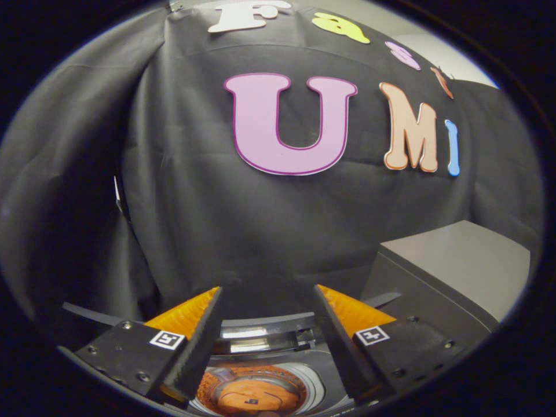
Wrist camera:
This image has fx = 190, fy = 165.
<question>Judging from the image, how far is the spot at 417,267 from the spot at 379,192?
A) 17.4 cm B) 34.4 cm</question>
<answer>B</answer>
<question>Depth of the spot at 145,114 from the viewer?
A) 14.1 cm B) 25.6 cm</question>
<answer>B</answer>
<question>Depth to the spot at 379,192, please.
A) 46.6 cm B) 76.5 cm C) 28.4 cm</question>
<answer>A</answer>
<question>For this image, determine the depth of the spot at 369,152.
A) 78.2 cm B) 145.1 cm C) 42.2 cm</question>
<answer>C</answer>
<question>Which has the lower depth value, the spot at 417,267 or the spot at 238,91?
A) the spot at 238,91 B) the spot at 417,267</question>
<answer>B</answer>
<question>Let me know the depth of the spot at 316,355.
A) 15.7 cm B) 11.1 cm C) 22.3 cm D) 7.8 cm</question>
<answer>C</answer>
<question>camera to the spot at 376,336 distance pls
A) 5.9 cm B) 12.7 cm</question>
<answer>A</answer>
